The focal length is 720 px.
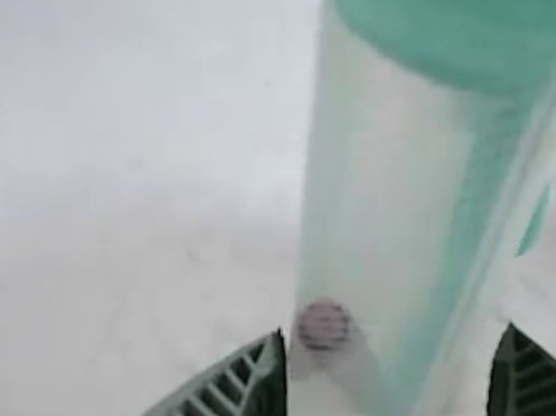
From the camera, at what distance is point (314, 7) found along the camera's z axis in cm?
39.4

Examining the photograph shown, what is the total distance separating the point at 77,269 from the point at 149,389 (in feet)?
0.206

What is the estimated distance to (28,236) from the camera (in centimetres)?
30.4

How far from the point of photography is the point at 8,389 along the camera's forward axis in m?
0.261

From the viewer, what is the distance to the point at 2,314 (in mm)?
281

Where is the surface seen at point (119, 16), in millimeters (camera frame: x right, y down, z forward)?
(-84, -102, 394)

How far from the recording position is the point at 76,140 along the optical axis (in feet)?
1.108

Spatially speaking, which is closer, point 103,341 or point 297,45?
point 103,341

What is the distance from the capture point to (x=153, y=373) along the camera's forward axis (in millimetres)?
260

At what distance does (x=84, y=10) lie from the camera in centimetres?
40.0

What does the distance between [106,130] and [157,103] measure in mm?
28

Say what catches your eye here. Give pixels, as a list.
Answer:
- pouch (455,146)

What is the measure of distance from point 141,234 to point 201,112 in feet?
0.242

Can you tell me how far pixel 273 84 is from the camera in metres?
0.355

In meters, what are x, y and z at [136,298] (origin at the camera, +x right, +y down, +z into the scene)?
(-0.054, 0.035, 0.281)

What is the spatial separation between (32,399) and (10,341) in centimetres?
2.7

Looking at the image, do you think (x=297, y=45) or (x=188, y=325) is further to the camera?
(x=297, y=45)
